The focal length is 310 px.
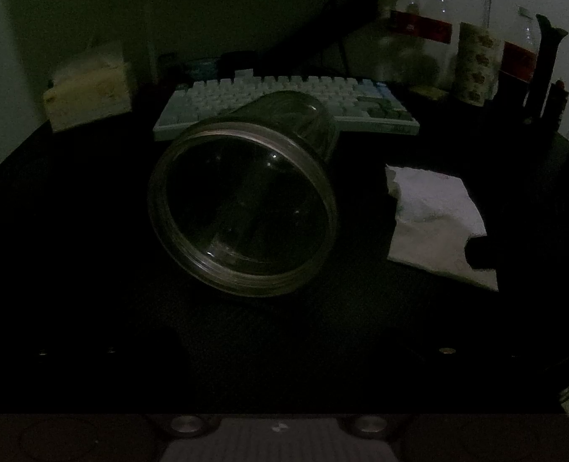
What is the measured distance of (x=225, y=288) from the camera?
16.7 centimetres

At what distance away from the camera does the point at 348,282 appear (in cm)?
18.1

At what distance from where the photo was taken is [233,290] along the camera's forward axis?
16.6 centimetres

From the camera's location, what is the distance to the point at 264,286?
16.1 centimetres

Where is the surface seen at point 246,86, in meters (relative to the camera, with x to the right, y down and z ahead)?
(-0.050, -0.197, 0.387)

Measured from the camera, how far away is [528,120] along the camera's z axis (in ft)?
1.551

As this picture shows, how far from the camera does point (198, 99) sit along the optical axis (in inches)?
14.14

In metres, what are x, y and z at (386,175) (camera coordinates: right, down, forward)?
(0.093, -0.051, 0.271)

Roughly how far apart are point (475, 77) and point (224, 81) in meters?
0.439

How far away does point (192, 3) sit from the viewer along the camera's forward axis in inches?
17.50

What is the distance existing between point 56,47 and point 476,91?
823 millimetres

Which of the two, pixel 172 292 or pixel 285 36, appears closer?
pixel 172 292

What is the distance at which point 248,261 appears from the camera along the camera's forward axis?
167mm

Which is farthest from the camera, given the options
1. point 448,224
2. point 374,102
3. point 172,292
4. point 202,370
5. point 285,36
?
point 285,36

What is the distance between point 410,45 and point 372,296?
0.606 meters

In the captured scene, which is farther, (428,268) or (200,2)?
(200,2)

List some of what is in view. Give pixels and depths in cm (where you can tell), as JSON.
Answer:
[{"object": "keyboard", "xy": [344, 101], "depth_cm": 36.4}, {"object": "glass jar", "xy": [242, 207]}, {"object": "dark counter", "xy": [73, 241], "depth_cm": 20.7}]

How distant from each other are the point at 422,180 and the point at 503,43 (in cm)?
44.8
